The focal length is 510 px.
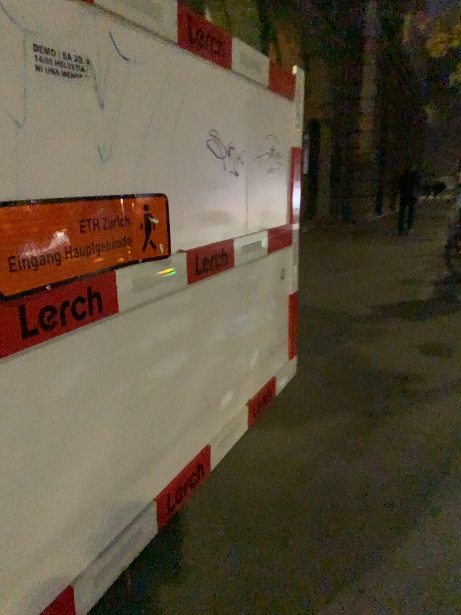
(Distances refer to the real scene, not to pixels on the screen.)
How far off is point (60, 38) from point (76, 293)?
28.6 inches

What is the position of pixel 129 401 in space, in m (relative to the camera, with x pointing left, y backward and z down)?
(0.37, -1.89, 0.37)

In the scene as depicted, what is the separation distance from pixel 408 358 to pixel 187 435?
8.06 feet

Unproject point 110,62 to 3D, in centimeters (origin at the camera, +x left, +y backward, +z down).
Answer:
(38, -163, -76)

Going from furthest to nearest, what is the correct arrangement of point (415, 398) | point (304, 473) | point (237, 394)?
point (415, 398) → point (237, 394) → point (304, 473)

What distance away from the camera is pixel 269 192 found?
123 inches

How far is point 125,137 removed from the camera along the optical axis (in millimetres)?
1738

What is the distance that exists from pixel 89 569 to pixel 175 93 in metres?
1.69

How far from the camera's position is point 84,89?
152 centimetres

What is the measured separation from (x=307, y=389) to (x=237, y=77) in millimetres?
2090

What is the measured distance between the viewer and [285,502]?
2.32 m

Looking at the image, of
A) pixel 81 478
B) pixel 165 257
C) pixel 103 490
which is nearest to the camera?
pixel 81 478

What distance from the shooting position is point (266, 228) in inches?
124

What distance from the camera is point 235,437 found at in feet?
9.25

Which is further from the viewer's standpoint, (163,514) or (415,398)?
(415,398)

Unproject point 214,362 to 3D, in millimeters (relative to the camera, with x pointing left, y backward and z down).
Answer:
(80, -2580, 315)

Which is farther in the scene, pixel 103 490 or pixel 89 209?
pixel 103 490

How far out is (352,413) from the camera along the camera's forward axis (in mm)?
3199

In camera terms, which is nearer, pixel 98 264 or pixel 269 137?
pixel 98 264

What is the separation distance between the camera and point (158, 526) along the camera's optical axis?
2.13 meters

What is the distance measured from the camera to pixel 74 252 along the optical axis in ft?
5.04

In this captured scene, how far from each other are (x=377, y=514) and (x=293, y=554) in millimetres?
473

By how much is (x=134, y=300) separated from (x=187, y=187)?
0.59m
